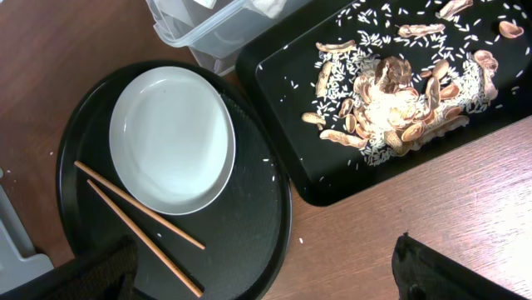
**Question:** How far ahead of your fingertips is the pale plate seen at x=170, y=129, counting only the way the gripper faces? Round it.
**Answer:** about 10 inches

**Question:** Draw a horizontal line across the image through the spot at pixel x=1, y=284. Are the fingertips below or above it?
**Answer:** above

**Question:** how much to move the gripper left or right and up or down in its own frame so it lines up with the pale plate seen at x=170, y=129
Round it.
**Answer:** left 5 inches, then down 2 inches

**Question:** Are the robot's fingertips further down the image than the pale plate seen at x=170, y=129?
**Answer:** yes

